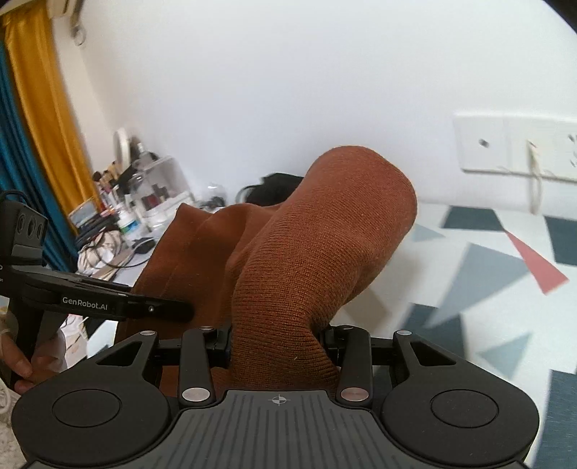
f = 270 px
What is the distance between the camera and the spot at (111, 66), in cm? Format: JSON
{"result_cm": 86.3}
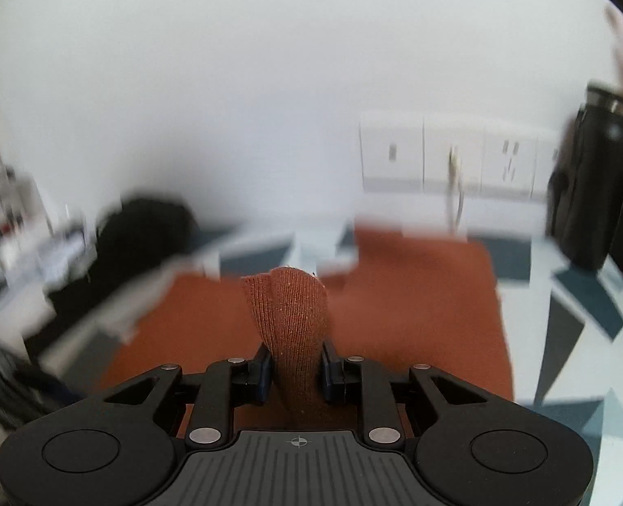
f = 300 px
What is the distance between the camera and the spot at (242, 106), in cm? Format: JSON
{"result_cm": 41.8}
